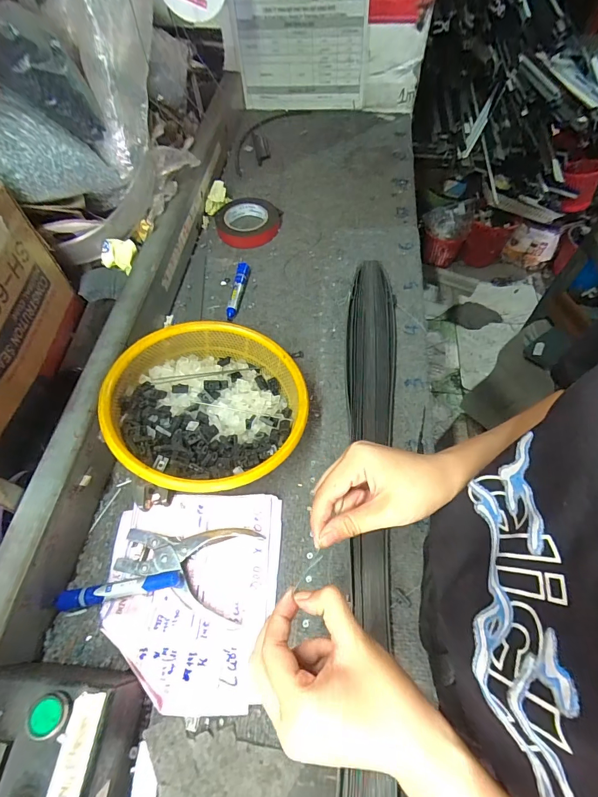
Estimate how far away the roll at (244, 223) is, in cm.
71.6
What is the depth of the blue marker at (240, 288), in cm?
63.6
